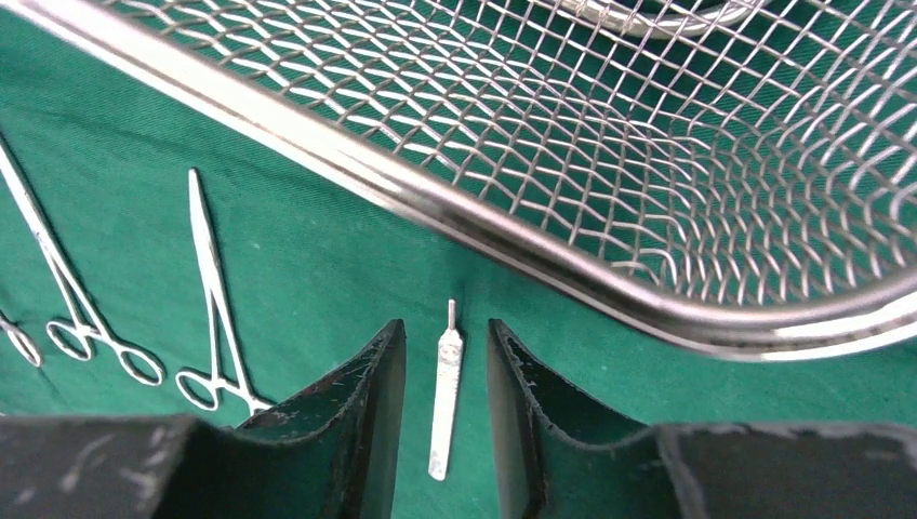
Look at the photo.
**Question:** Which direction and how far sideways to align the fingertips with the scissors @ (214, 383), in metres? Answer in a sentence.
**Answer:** I need to move sideways to line up with the scissors @ (214, 383), and the move is 0.125 metres to the left.

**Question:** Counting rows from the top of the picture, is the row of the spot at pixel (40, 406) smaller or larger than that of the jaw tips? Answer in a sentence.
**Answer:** The row number is larger for the spot at pixel (40, 406).

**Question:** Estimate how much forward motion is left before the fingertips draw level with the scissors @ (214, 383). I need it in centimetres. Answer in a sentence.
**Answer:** Along the gripper's pointing direction, the scissors @ (214, 383) lies ahead of the fingertips by 2.9 centimetres.

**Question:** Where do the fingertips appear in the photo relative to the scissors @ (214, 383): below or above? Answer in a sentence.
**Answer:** The fingertips appear above the scissors @ (214, 383) in the photo.

